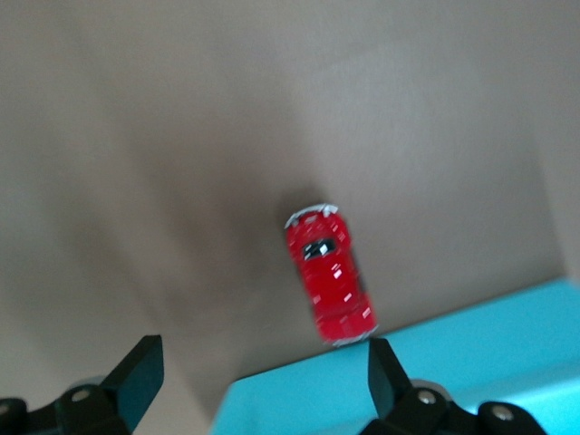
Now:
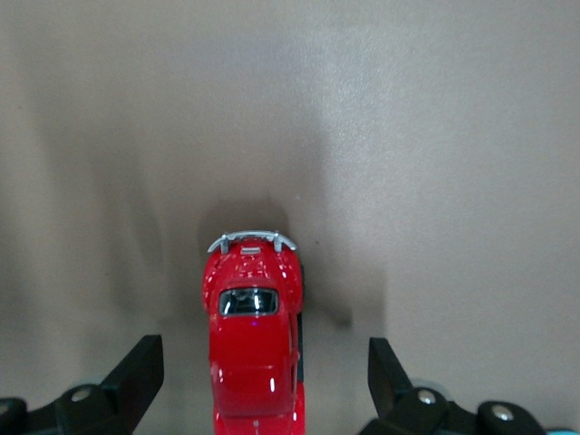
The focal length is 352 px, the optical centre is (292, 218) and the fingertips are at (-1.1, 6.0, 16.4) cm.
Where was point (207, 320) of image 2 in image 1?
[295, 270]
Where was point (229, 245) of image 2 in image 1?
[297, 220]
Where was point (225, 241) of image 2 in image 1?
[294, 218]
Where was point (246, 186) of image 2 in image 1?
[296, 181]
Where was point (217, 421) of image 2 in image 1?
[319, 326]
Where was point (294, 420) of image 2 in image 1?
[366, 310]
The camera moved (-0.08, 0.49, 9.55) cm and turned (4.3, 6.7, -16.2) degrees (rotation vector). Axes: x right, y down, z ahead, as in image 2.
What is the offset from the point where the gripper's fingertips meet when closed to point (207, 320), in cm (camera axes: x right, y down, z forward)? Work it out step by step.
Match in image 1: (295, 270)
Lens distortion: small
Corrected for the turn = (295, 270) rotated by (-4.3, -6.7, 16.2) degrees = (235, 290)
Disparity in y = 290 − 320 = -30 px
Pixels from centre = 290 − 218 = 72 px
Depth = (focal length × move down − pixels from centre × move ahead) / disparity = (352 × 0.49 − 72 × 9.55) / (-30) = (172.48 − 687.6) / (-30) = -515.12 / (-30) = 17.2 cm
Right of the camera = (x − centre x) × depth / focal length = (207 − 292) × 17.2 / 352 = -4.2 cm
Down from the camera = (y − centre y) × depth / focal length = (320 − 218) × 17.2 / 352 = 5.0 cm
From the fingertips = (right, down, depth) − fingertips = (-4.2, 5.0, 17.2) − (-1.1, 6.0, 16.4) = (-3.1, -1.0, 0.8) cm
Between the fingers? maybe
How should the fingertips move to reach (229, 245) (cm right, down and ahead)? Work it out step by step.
Match in image 1: (297, 220)
Lens distortion: small
Corrected for the turn = (297, 220) rotated by (-4.3, -6.7, 16.2) degrees = (252, 242)
Disparity in x = 252 − 229 = 23 px
Pixels from centre = 252 − 292 = -40 px
Depth = (focal length × move right − pixels from centre × move ahead) / disparity = (352 × (-0.08) − (-40) × 9.55) / 23 = (-28.16 − (-382)) / 23 = 353.84 / 23 = 15.4 cm
Right of the camera = (x − centre x) × depth / focal length = (229 − 292) × 15.4 / 352 = -2.8 cm
Down from the camera = (y − centre y) × depth / focal length = (245 − 218) × 15.4 / 352 = 1.2 cm
From the fingertips = (right, down, depth) − fingertips = (-2.8, 1.2, 15.4) − (-1.1, 6.0, 16.4) = (-1.7, -4.8, -1.0) cm
Between the fingers? no
